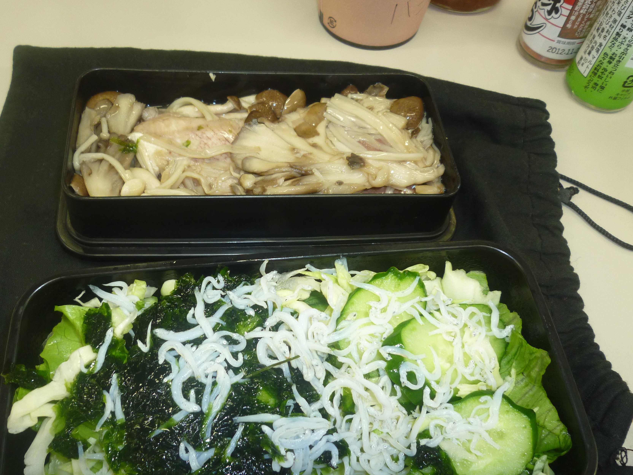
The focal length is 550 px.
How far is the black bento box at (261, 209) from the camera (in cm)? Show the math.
Edges: (63, 164), (455, 164)
Physical size ~ 18.2 cm
Apparent size = 455 - 63 = 392 px
Depth = focal length * physical size / apparent size = 550 * 18.2 / 392 = 25.5 cm
